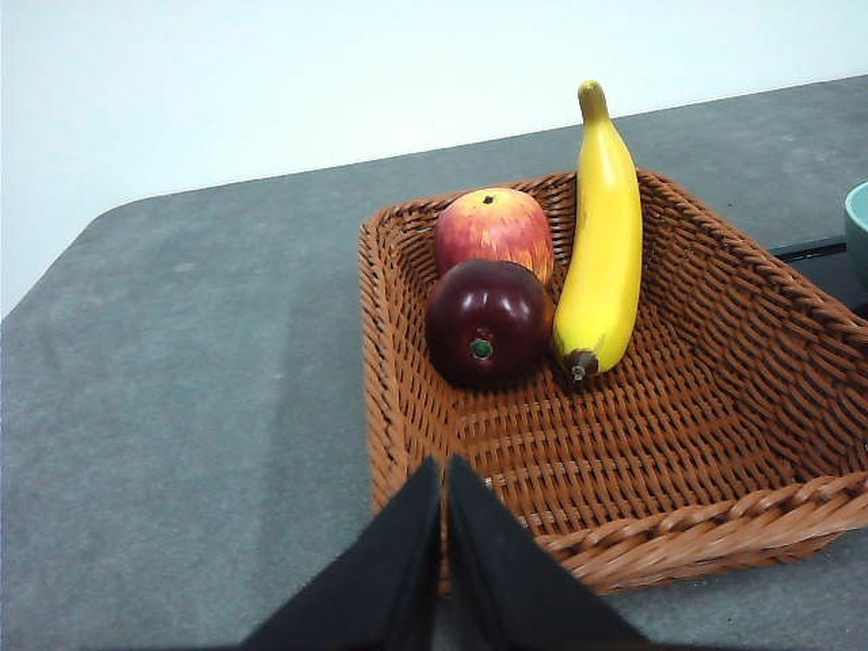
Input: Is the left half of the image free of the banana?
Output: yes
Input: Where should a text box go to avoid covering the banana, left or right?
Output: left
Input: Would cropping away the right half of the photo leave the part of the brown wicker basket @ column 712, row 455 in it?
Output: no
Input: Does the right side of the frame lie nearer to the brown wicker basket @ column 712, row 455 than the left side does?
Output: yes
